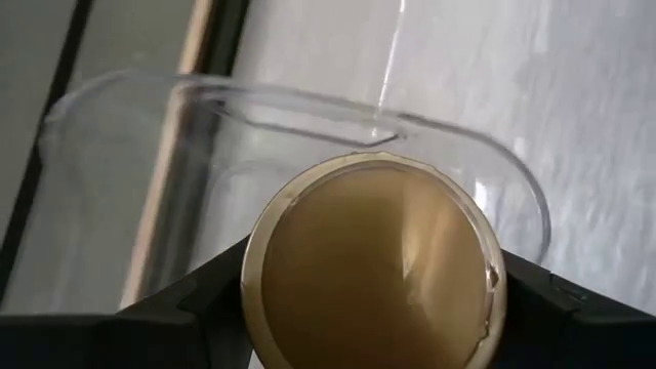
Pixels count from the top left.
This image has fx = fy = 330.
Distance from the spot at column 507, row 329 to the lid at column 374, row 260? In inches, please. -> It comes to 1.3 in.
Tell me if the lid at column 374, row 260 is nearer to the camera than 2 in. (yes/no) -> No
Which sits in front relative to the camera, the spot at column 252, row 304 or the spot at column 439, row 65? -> The spot at column 252, row 304 is nearer.
